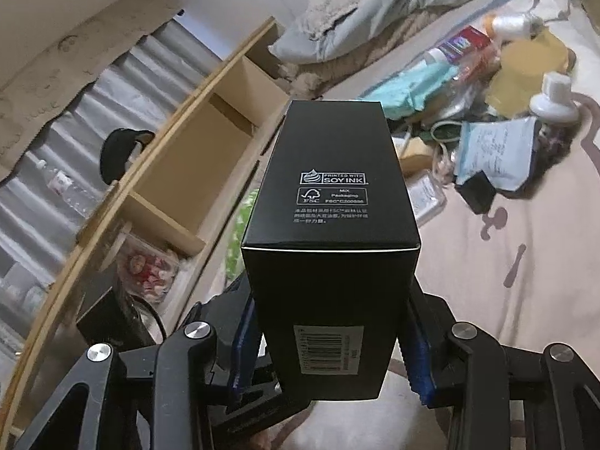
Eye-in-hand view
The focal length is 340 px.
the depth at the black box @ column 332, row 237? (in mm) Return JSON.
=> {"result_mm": 76}
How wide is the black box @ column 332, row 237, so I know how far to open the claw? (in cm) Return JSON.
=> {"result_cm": 4.1}
